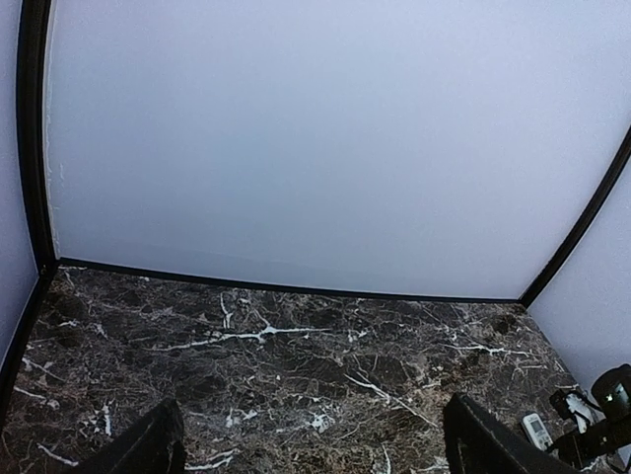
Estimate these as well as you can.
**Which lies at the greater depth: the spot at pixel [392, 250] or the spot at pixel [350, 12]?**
The spot at pixel [392, 250]

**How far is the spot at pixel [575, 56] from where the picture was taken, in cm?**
44.5cm

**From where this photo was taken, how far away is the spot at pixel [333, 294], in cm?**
63.4cm

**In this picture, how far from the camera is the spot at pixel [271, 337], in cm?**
49.5cm

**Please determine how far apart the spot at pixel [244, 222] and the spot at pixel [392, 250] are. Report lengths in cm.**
28.5cm

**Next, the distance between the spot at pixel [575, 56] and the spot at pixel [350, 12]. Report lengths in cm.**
47.5cm

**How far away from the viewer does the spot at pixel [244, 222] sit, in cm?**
52.5cm

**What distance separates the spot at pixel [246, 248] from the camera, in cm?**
55.5cm

